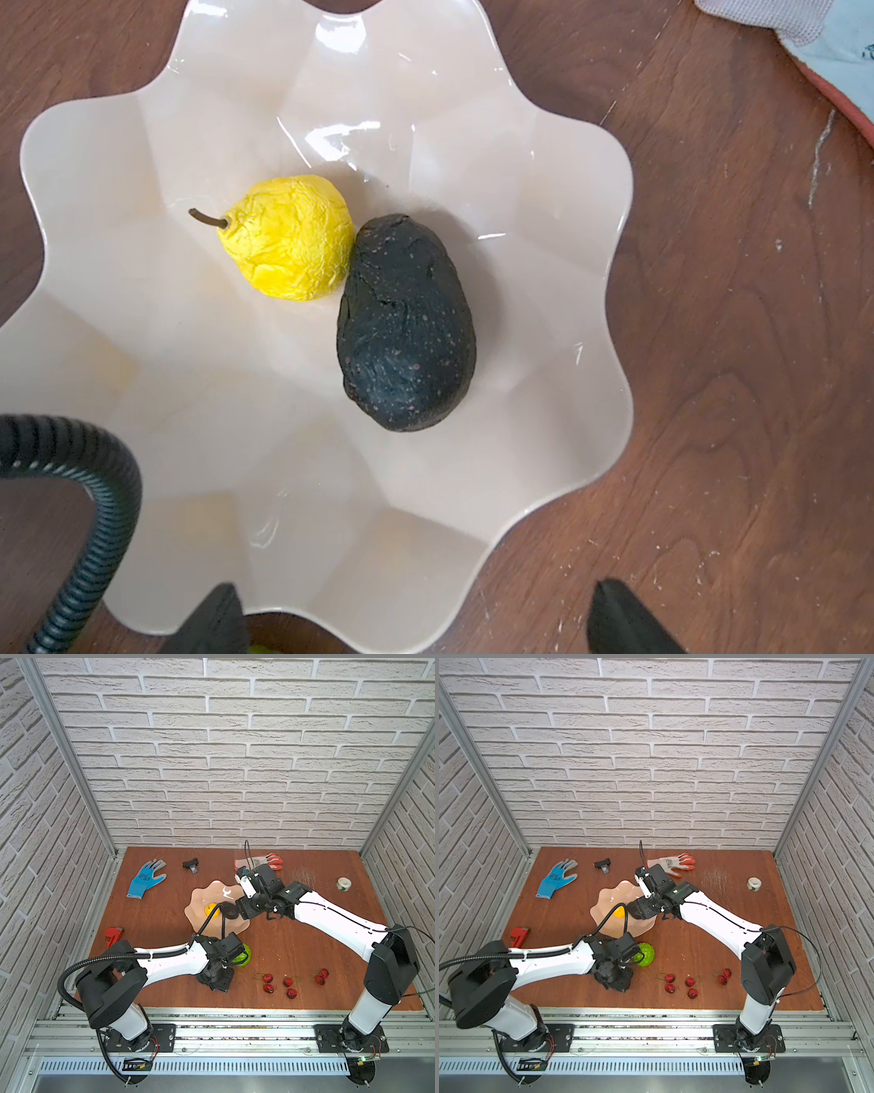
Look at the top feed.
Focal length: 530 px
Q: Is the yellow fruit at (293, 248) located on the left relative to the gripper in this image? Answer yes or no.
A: Yes
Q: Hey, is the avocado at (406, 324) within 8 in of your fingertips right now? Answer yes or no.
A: Yes
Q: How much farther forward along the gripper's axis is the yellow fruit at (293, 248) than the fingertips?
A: 0.148 m
